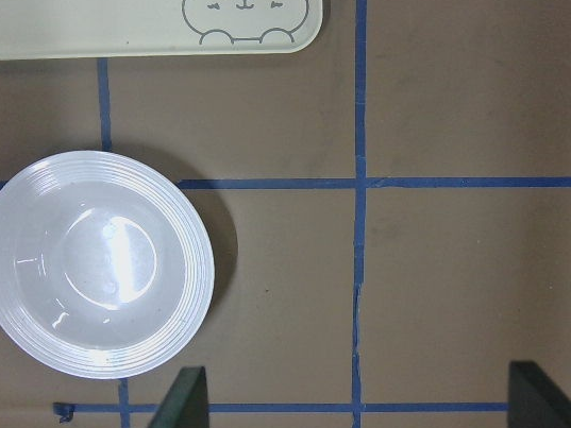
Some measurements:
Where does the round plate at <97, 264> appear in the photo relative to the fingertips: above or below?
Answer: Above.
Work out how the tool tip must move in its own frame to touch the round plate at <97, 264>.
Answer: Left 23.3 cm, then down 4.1 cm, then forward 32.8 cm.
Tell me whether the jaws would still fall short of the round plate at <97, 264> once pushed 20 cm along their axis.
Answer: Yes.
